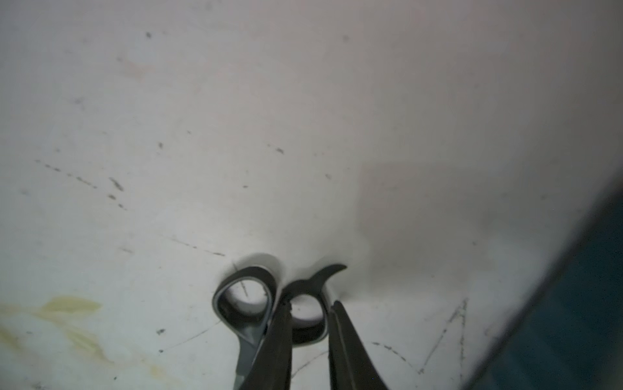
Tell me the distance from the viewpoint to the spot at pixel (291, 104).
(a) 3.0 inches
(b) 6.1 inches
a
Tell me the distance from the viewpoint to the spot at pixel (437, 171).
(a) 3.2 inches
(b) 1.6 inches
(c) 0.8 inches
(d) 6.5 inches
a
Tell me the distance from the viewpoint to the spot at pixel (203, 360).
(a) 19.8 inches
(b) 41.0 inches
(c) 9.6 inches
(d) 4.6 inches
d
Tell me the distance from the viewpoint to the spot at pixel (88, 350).
(a) 4.6 inches
(b) 3.3 inches
a
Tell me the distance from the viewpoint to the spot at pixel (331, 45).
(a) 2.7 inches
(b) 1.7 inches
a
Tell me the distance from the viewpoint to the spot at pixel (267, 251).
(a) 3.7 inches
(b) 7.1 inches
a
